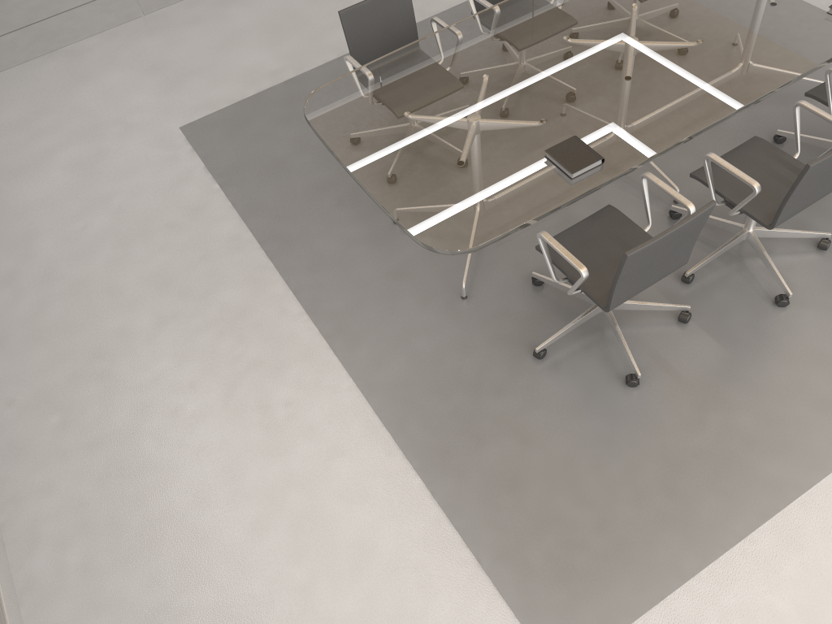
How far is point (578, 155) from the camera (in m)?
2.897
